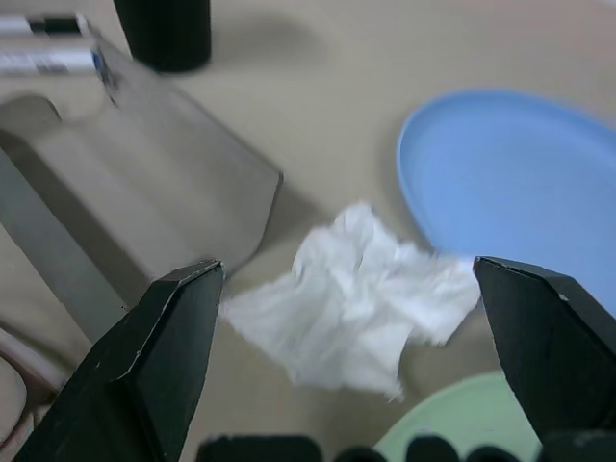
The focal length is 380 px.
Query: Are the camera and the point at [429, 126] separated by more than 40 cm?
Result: No.
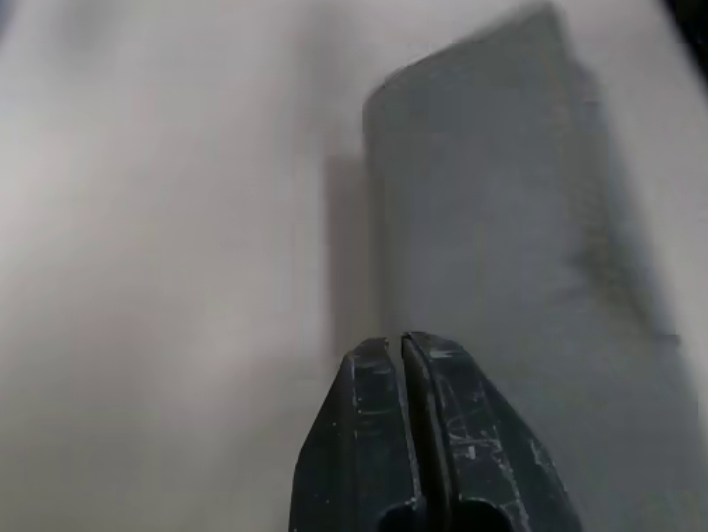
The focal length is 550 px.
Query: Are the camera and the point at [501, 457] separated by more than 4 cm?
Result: Yes.
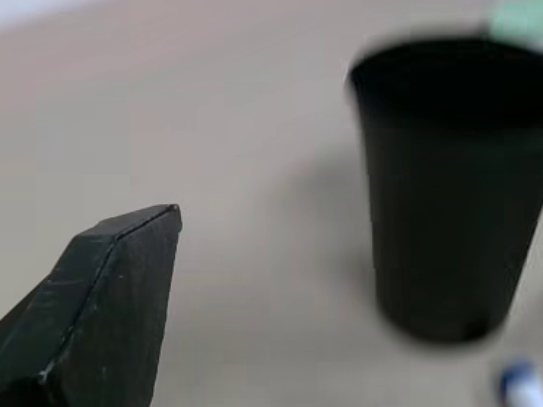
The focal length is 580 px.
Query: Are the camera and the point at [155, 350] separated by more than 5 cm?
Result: Yes.
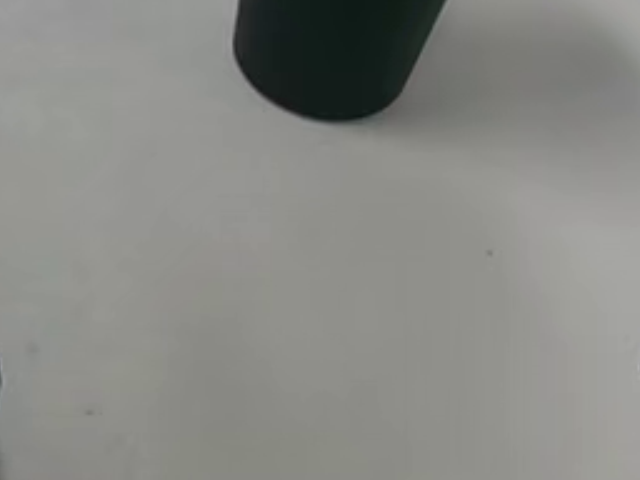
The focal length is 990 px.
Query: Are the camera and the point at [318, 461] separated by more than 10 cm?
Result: Yes.
